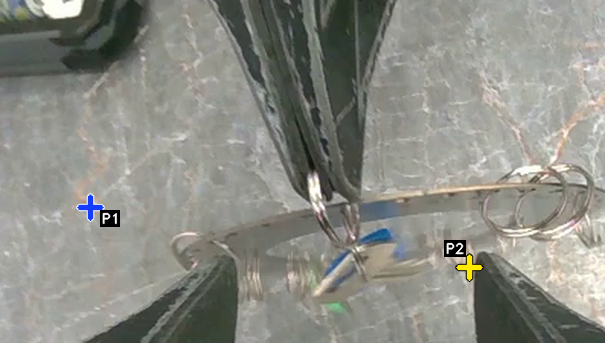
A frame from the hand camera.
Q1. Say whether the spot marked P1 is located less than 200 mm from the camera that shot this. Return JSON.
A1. {"result": false}

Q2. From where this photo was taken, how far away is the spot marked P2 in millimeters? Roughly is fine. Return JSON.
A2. {"result_mm": 372}

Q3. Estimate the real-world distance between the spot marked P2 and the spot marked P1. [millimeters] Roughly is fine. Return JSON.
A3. {"result_mm": 259}

